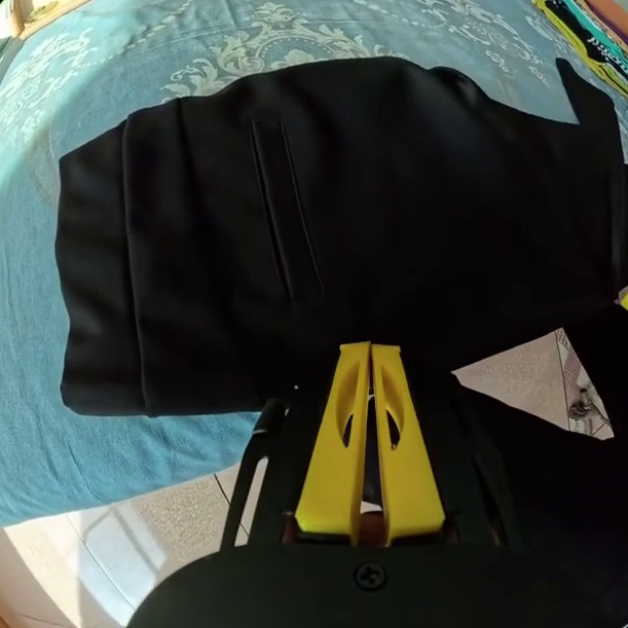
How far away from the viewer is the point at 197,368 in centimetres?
19.5

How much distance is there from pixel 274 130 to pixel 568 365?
1.385 meters

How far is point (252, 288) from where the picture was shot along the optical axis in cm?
21.3

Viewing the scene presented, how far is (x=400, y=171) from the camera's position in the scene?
242mm

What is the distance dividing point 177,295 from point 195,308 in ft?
0.056

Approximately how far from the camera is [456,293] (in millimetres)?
240

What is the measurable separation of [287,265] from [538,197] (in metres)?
0.309

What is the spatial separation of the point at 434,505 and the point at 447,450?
1.7 centimetres

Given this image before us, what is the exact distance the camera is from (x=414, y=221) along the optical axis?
0.788 feet

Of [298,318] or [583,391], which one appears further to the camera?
[583,391]

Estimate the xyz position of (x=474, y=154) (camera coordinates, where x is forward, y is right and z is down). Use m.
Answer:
(0.254, 0.158, -0.176)

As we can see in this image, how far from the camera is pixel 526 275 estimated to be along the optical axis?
25.6 centimetres

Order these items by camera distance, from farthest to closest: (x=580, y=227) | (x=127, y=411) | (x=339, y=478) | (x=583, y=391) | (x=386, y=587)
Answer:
(x=583, y=391) → (x=580, y=227) → (x=127, y=411) → (x=339, y=478) → (x=386, y=587)

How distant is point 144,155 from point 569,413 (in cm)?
156.8

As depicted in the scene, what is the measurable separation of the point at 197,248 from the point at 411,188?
185 mm

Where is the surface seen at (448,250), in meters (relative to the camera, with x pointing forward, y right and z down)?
(0.242, 0.119, -0.061)

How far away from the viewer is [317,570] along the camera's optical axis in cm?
4.2

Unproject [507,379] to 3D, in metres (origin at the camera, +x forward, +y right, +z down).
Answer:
(0.895, 0.712, 0.228)

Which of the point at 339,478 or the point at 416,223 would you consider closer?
the point at 339,478

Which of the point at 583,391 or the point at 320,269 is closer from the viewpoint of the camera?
the point at 320,269

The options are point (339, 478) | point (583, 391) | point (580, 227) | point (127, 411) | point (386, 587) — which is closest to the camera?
point (386, 587)

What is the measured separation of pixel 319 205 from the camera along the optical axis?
9.03 inches

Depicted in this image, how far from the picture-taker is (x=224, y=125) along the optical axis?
0.217 meters
